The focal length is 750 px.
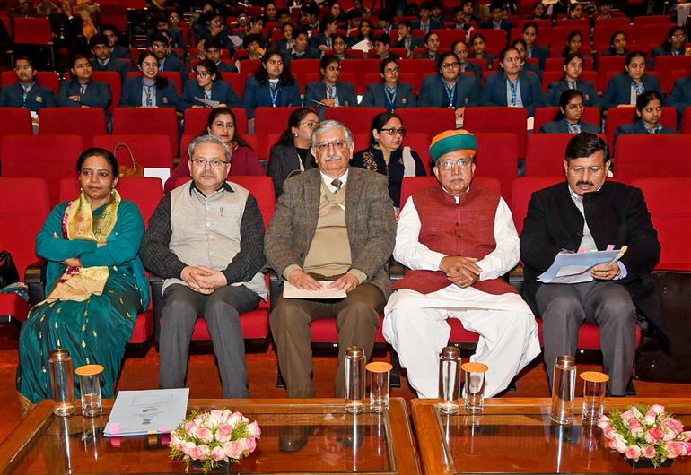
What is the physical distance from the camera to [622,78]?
6590 mm

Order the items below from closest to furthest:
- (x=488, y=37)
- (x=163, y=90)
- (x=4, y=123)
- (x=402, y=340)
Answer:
(x=402, y=340) < (x=4, y=123) < (x=163, y=90) < (x=488, y=37)

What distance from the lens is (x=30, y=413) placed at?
2.18 meters

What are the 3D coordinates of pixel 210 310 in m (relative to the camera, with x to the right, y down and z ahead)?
(-0.51, 0.28, 2.84)

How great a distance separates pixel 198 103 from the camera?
6379 mm

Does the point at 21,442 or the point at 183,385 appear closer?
the point at 21,442

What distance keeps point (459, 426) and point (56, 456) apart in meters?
1.09

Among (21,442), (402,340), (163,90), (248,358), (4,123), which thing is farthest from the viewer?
(163,90)

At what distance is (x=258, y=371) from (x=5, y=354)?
121cm

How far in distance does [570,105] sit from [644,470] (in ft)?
11.1

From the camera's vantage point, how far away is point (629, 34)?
924cm

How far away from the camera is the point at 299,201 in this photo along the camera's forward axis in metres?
3.16

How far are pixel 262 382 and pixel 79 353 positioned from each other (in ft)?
2.59

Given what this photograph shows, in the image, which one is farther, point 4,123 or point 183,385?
point 4,123

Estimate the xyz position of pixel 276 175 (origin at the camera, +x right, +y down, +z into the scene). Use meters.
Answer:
(-0.37, -0.34, 4.06)

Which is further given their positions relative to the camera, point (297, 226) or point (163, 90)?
point (163, 90)

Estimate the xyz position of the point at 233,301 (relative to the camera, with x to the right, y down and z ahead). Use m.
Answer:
(-0.44, 0.25, 2.90)

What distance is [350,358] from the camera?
7.13 feet

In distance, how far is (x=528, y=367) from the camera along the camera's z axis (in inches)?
130

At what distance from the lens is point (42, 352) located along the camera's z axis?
111 inches

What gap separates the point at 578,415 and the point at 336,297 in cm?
102

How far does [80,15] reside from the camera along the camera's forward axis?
9.79 m

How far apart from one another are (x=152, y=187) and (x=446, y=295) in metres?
1.43
